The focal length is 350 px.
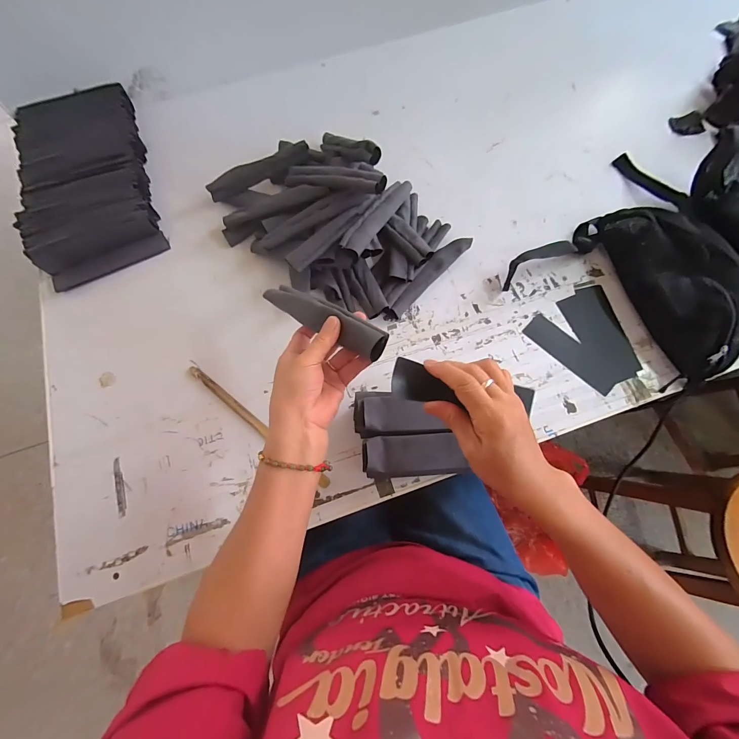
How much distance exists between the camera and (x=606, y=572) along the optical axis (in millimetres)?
305

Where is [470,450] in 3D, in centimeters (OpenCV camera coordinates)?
(9.0, 7.2, 31.1)

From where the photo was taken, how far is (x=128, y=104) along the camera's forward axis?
68.7 cm

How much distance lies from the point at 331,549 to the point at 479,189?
650 millimetres

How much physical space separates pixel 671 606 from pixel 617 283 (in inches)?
17.86

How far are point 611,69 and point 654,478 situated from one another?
111.4 centimetres

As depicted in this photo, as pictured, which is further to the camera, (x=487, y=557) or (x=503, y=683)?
(x=487, y=557)

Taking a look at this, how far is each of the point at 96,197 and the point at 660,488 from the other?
1.230 meters

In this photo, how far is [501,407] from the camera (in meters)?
0.290

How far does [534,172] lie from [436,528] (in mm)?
651

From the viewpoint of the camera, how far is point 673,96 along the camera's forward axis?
26.83 inches

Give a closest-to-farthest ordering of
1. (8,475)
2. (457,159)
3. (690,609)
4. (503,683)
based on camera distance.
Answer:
(503,683) → (690,609) → (457,159) → (8,475)

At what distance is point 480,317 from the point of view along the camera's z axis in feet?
1.817

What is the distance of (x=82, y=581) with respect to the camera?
44.6cm

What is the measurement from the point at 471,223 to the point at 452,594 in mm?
555

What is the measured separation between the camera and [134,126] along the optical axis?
2.236 ft

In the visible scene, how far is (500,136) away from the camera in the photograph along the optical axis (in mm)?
667

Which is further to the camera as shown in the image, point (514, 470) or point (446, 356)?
point (446, 356)

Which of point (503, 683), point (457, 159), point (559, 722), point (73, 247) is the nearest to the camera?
point (559, 722)

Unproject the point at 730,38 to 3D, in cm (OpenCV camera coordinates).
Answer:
(74.7, -68.6, 72.4)

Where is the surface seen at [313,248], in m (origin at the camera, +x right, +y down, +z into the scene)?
(-0.083, -0.179, 0.518)

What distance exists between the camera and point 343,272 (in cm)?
57.0

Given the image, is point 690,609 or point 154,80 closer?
point 690,609
